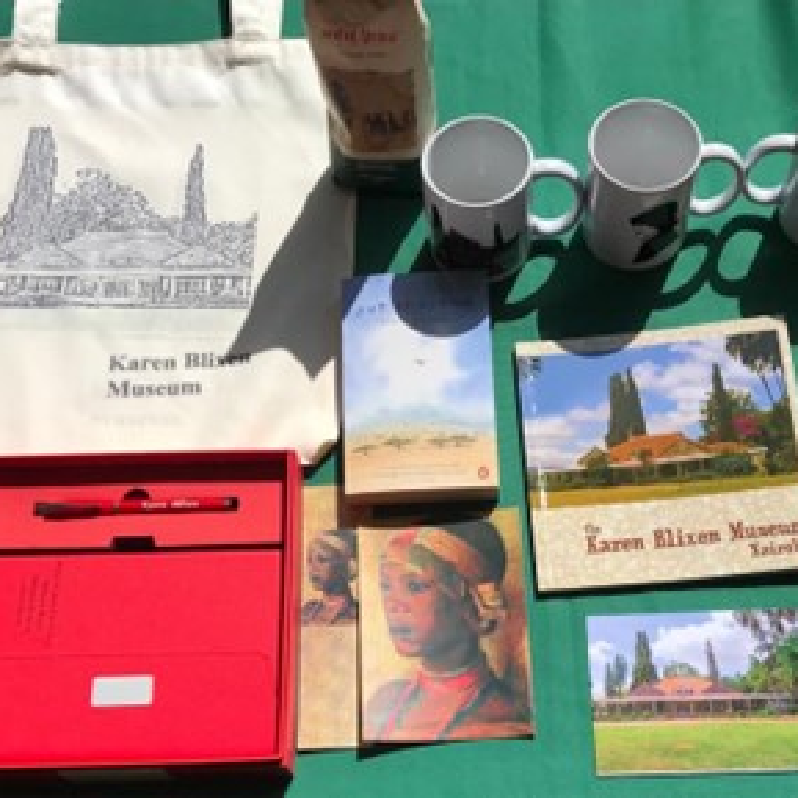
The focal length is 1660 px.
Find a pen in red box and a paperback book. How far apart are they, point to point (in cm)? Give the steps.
Pen in red box: at (133, 506), depth ≈ 110.6 cm
Paperback book: at (666, 456), depth ≈ 114.5 cm
Offset across the image ≈ 36.1 cm
Depth offset = 114.5 - 110.6 = 3.9 cm
Total distance = √(offset across the image² + depth offset²) = √(36.1² + 3.9²) = 36.3 cm
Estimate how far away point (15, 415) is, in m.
1.16
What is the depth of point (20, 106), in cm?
125.3
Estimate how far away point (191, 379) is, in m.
1.17
